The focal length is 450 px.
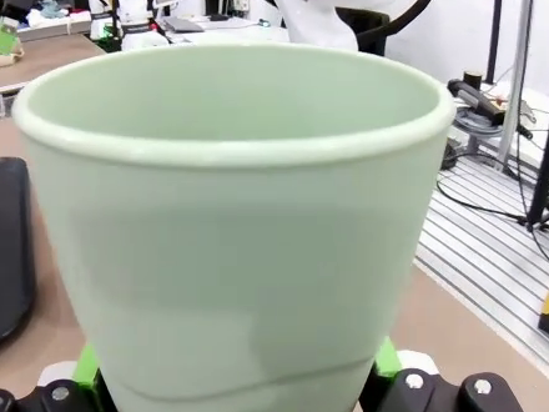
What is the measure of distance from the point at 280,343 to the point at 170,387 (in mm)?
24

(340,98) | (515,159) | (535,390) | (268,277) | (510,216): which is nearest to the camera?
(268,277)

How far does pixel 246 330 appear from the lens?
6.8 centimetres

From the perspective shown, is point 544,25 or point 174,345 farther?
point 544,25

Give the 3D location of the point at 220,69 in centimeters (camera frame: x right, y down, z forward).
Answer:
(-1.5, -3.7, 11.9)

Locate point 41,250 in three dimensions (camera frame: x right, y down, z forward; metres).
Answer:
(-0.200, 0.040, 0.354)

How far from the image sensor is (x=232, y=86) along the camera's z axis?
122 millimetres

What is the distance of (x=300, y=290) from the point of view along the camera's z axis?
0.066 metres

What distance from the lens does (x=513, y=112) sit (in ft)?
2.500

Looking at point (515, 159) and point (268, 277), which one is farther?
point (515, 159)

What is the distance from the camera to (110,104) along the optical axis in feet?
0.348

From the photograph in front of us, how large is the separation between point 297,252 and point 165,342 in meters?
0.028

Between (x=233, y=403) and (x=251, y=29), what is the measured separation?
213.4 cm

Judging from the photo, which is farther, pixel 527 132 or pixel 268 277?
pixel 527 132

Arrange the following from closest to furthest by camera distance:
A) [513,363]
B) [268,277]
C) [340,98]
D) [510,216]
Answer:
[268,277]
[340,98]
[513,363]
[510,216]

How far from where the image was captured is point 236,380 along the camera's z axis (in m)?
0.075

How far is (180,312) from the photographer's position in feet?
0.216

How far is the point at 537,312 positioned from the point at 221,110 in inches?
20.72

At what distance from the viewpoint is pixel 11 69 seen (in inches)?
60.24

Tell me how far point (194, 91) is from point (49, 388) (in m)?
0.086

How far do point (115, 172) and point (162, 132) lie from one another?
0.068 meters

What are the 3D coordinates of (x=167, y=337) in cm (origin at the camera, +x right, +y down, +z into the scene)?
(-1.7, 2.1, 6.9)

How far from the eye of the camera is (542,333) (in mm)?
457
